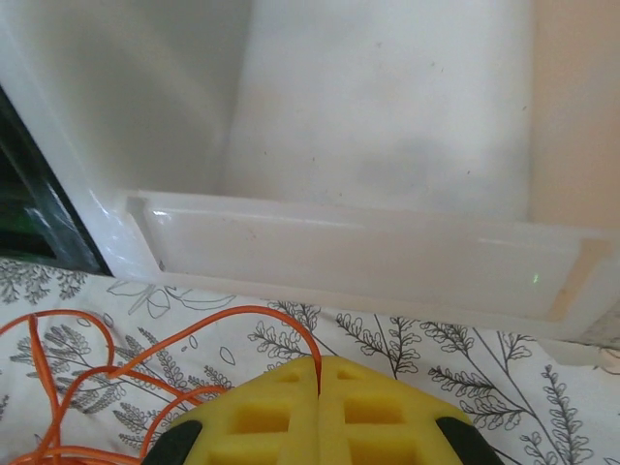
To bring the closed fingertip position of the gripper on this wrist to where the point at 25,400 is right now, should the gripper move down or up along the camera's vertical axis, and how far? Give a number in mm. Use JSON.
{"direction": "down", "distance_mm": 26}

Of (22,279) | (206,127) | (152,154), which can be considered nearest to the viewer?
(152,154)

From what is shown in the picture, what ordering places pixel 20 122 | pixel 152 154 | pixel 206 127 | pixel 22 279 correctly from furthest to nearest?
pixel 22 279
pixel 206 127
pixel 152 154
pixel 20 122

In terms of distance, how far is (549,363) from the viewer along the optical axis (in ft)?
0.343

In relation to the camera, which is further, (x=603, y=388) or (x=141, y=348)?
(x=141, y=348)

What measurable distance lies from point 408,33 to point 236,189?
0.266 ft

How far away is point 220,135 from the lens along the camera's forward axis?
13.0 cm

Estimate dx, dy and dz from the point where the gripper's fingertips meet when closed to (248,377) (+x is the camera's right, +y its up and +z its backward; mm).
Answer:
(-22, -11, -28)

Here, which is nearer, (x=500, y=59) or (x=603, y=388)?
(x=603, y=388)

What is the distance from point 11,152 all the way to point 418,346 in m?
0.113

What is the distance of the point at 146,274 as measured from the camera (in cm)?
9.5

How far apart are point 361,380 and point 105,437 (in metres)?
0.103

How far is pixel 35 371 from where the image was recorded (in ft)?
0.451

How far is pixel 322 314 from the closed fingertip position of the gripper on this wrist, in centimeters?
2.8

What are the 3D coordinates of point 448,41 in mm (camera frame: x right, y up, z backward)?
(46, 65, -127)

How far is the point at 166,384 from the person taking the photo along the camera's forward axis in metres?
0.126

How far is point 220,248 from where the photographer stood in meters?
0.087

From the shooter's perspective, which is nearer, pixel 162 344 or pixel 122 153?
pixel 122 153

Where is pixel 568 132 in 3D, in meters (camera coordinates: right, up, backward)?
(0.068, 0.027, -0.100)

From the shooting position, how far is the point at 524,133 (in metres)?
0.117

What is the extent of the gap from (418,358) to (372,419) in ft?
0.141

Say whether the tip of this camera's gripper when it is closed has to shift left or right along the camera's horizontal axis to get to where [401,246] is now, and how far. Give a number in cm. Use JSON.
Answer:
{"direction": "right", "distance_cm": 1.7}

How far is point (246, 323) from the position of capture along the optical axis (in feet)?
0.408

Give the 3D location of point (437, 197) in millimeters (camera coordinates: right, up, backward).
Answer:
(39, 11, -119)

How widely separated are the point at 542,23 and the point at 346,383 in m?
0.125

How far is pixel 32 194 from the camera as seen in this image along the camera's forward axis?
0.086 meters

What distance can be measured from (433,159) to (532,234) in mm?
57
